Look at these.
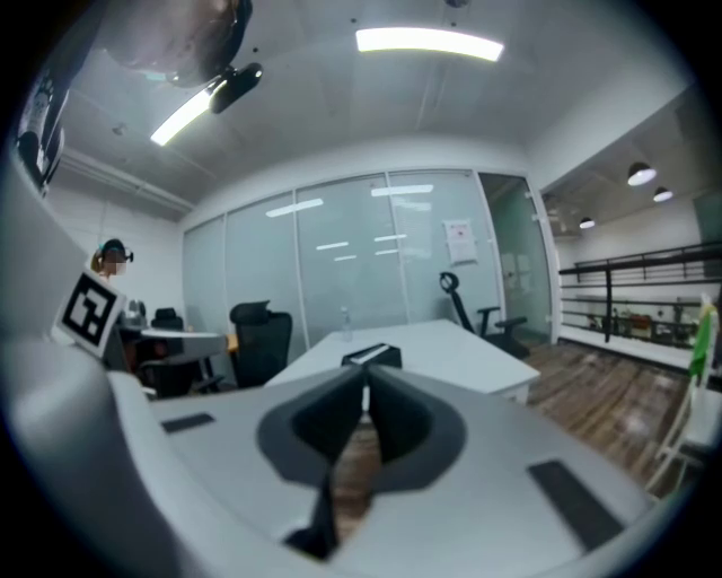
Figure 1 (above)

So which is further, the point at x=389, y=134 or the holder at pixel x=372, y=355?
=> The point at x=389, y=134.
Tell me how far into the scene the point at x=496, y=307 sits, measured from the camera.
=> 1.43 meters.
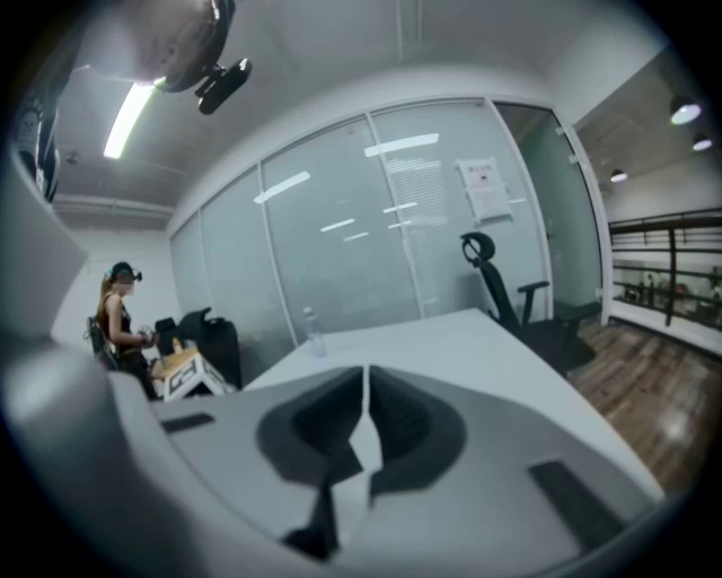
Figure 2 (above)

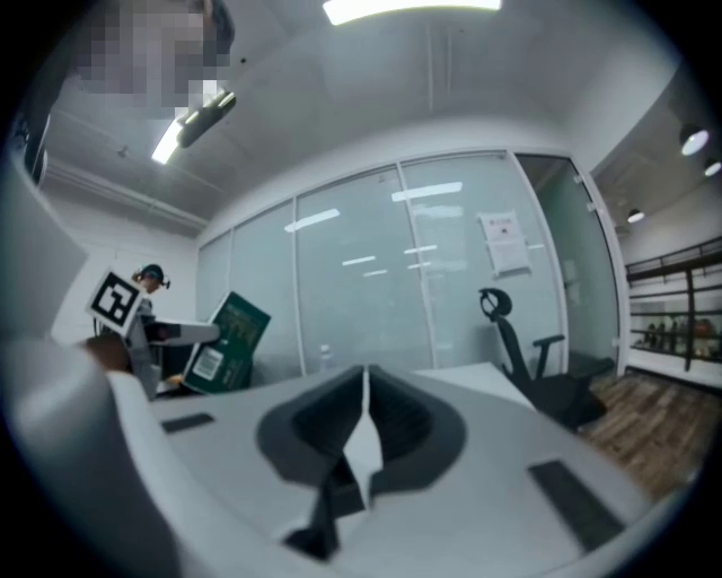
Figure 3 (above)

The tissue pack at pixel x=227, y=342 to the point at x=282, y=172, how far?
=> 2.38 meters.
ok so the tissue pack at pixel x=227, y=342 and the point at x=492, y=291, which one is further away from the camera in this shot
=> The point at x=492, y=291.
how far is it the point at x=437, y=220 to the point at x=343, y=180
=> 0.97 meters.
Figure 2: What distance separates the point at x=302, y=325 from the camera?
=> 1.38 meters.
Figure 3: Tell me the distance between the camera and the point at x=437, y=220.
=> 1.20 meters.
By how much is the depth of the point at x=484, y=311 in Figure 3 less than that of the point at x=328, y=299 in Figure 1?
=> 0.92 meters.
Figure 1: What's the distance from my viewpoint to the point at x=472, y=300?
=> 1.61 meters.
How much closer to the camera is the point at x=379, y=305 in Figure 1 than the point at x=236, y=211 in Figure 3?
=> 0.31 meters.
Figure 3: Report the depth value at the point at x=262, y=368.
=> 1.53 meters.
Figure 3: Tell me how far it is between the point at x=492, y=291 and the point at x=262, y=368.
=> 2.08 meters.
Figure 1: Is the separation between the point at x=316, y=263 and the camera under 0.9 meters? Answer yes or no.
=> No.
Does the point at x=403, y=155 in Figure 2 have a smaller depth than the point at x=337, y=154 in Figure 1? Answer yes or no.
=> Yes.
